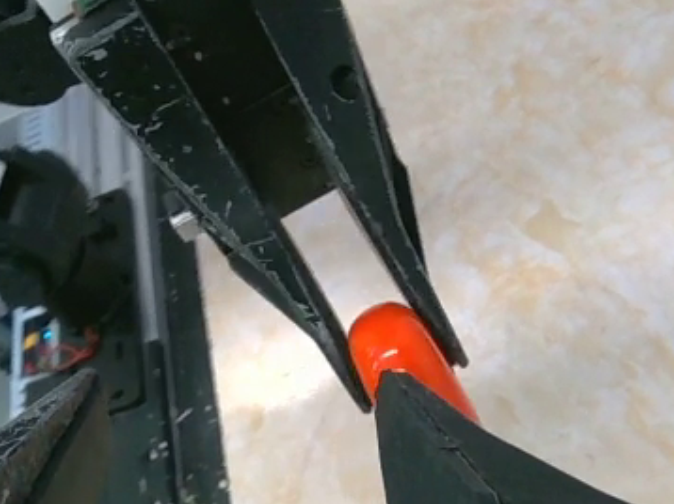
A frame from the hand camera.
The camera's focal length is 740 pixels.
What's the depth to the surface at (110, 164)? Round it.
Depth: 64 centimeters.
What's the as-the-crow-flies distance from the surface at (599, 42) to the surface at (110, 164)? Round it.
40 centimeters
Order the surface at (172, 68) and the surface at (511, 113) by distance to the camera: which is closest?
The closer one is the surface at (172, 68).
